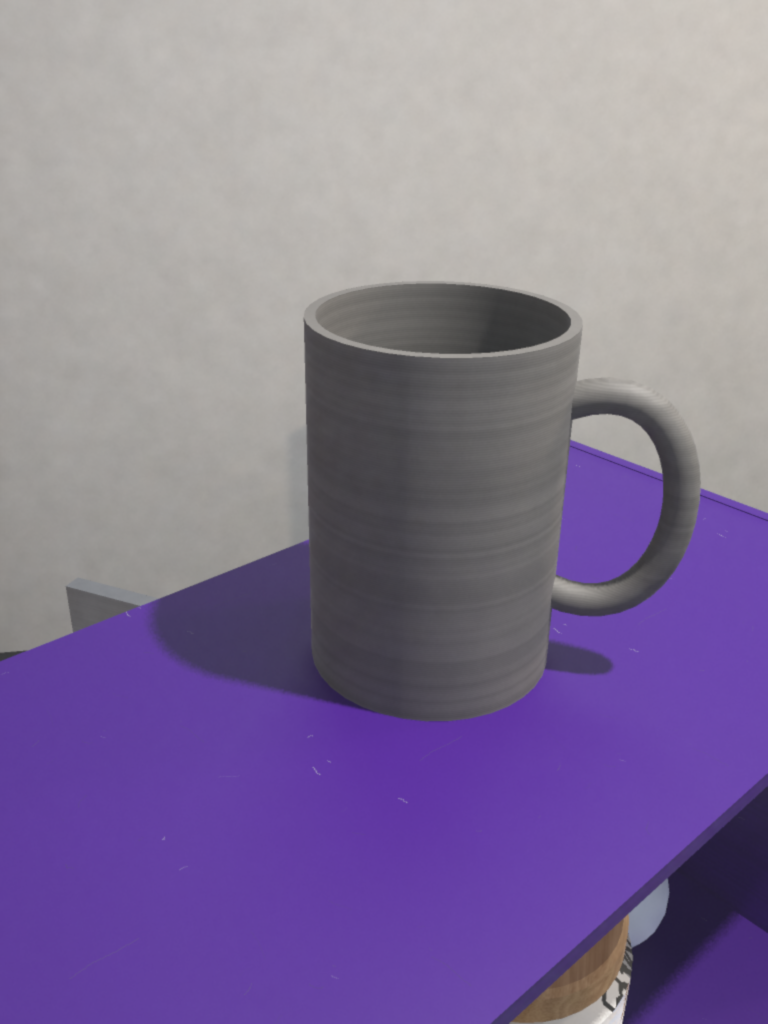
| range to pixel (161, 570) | 254.5 cm. |
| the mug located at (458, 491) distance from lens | 24.5 cm. |
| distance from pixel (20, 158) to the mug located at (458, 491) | 210.3 cm. |
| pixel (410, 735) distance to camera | 27.2 cm. |
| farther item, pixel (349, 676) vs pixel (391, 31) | Pixel (391, 31). |
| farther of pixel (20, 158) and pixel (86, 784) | Pixel (20, 158). |
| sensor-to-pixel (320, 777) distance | 25.6 cm. |
